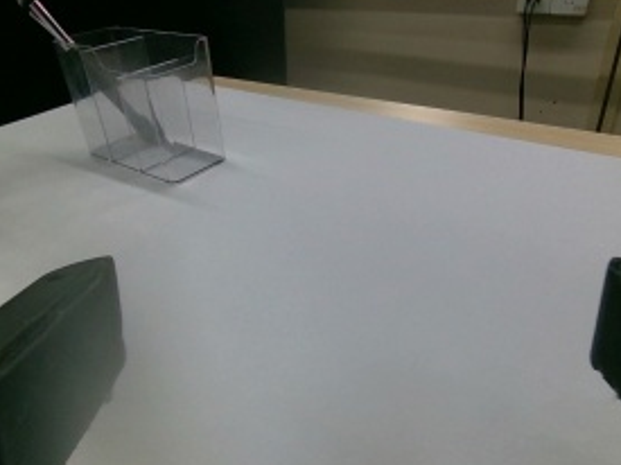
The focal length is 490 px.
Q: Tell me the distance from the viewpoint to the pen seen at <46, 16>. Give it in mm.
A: It's roughly 382 millimetres from the lens.
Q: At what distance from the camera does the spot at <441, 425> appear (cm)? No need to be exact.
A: Estimated at 19 centimetres.
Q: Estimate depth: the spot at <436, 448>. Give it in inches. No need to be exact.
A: That's 7 inches.
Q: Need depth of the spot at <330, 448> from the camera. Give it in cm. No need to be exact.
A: Looks like 19 centimetres.
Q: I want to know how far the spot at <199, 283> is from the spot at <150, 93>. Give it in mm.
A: roughly 155 millimetres
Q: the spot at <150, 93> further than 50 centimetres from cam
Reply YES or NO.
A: NO.
